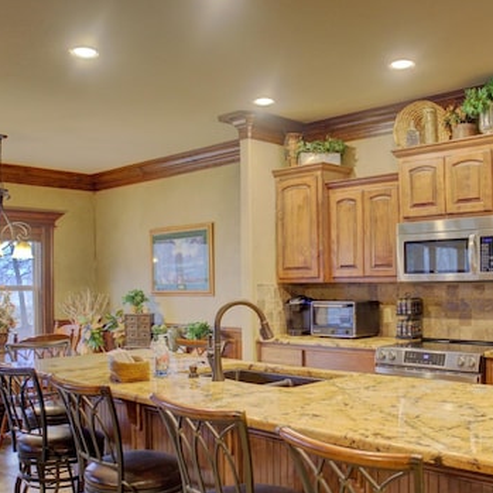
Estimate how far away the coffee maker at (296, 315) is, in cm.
530.1
